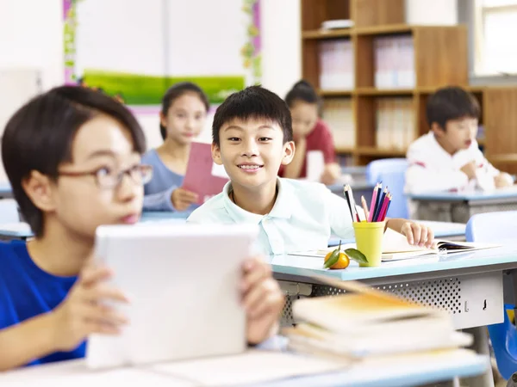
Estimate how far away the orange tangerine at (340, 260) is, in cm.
229.3
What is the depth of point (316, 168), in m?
5.598
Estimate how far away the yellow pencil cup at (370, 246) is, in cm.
232.4
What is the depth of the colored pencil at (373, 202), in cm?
233.0
